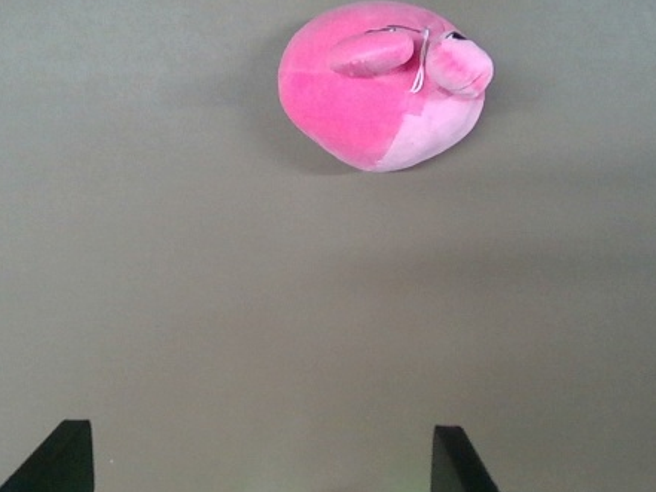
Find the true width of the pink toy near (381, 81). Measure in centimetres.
18.6

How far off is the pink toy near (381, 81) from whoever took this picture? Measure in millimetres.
527

